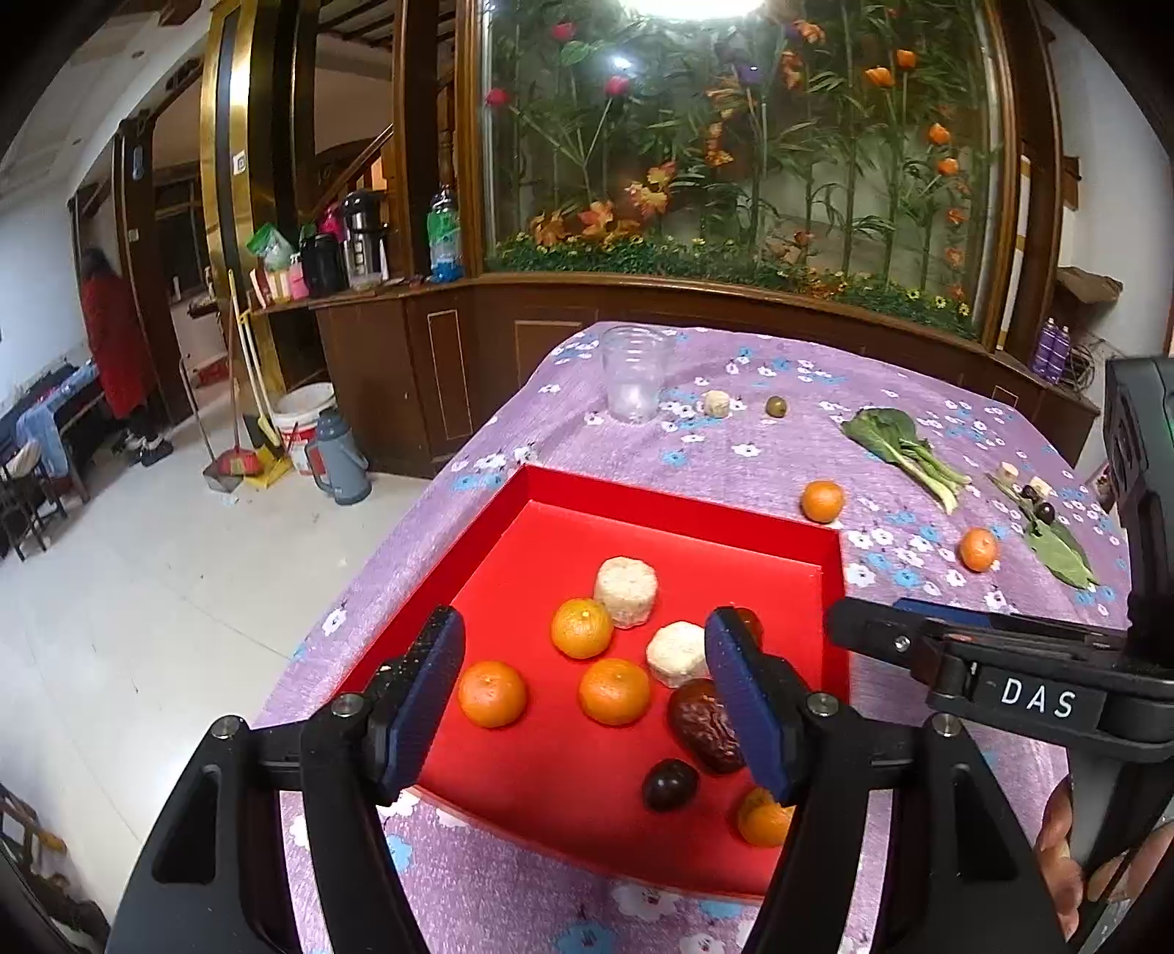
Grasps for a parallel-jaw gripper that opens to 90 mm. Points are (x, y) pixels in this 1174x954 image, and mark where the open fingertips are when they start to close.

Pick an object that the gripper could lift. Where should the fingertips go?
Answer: [[535, 641], [669, 602]]

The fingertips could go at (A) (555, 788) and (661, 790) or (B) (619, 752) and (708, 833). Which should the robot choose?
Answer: B

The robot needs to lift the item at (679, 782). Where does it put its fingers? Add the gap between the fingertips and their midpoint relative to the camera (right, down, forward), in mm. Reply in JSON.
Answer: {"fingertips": [[623, 770], [710, 812]], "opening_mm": 45, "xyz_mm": [36, 132, 167]}

